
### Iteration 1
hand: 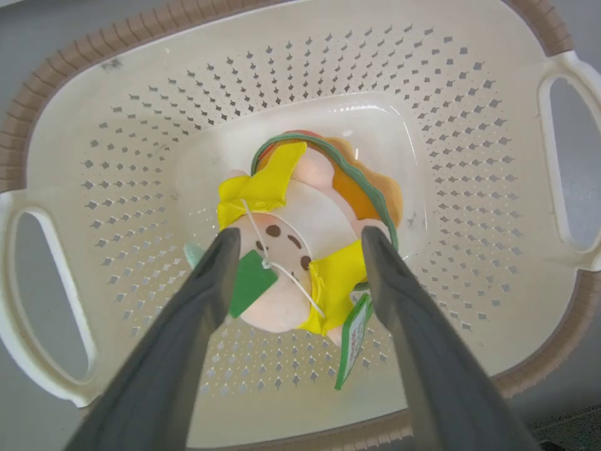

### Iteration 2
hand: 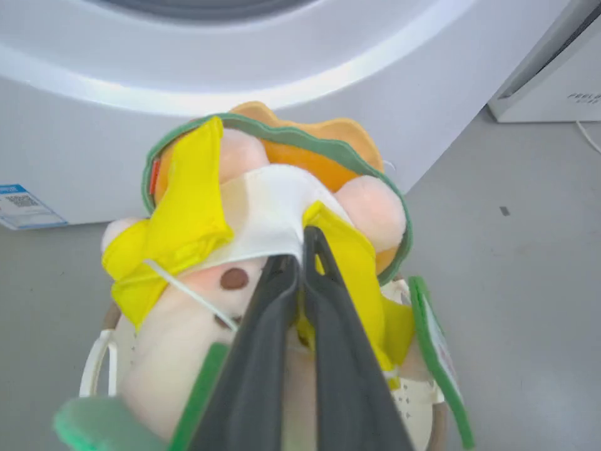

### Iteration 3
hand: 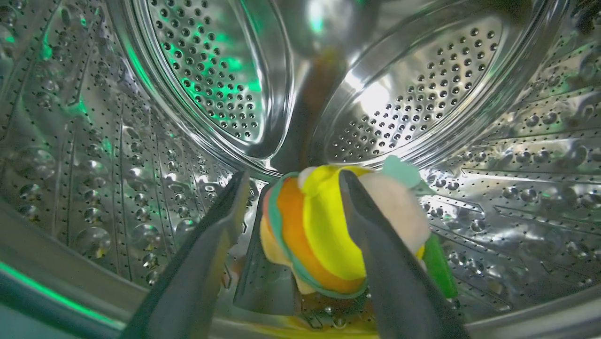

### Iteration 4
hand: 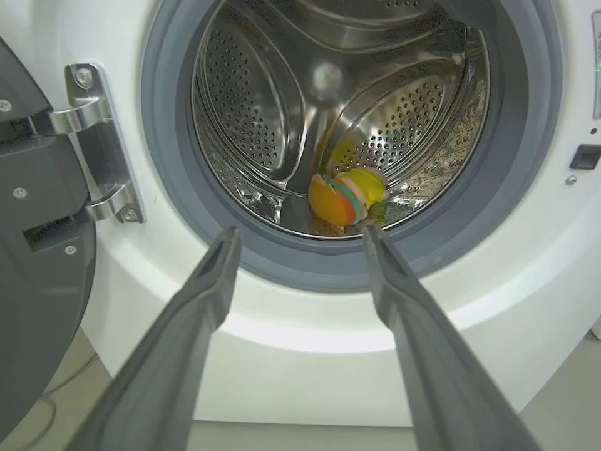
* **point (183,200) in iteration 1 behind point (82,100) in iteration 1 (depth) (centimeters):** 12.7
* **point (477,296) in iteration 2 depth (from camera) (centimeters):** 51.4
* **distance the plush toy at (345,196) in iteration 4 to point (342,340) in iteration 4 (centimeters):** 28.8
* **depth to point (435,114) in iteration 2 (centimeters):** 35.0
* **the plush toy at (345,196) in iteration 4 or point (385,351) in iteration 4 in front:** point (385,351) in iteration 4
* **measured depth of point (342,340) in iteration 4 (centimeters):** 38.3
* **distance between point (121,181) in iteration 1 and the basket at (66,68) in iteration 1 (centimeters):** 8.8
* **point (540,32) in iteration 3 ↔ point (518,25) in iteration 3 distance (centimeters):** 2.6
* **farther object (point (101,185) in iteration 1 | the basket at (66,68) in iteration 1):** point (101,185) in iteration 1
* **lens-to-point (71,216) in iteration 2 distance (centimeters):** 41.9
